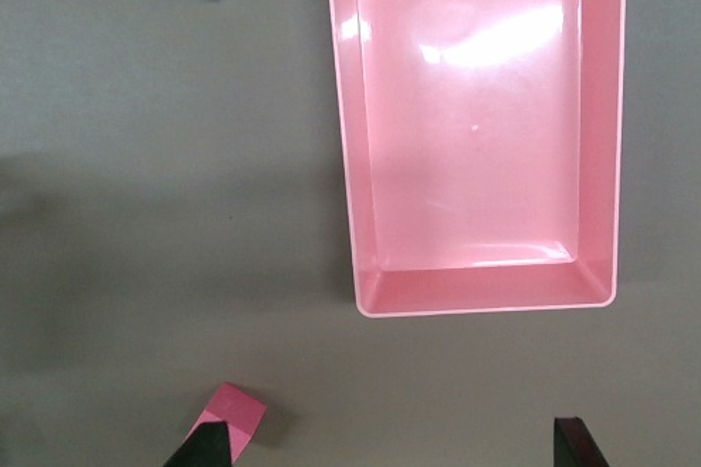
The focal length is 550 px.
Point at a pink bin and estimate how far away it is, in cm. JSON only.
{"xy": [349, 127], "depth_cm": 49.0}
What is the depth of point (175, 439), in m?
0.668
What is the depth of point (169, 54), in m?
0.549
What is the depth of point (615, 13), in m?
0.455
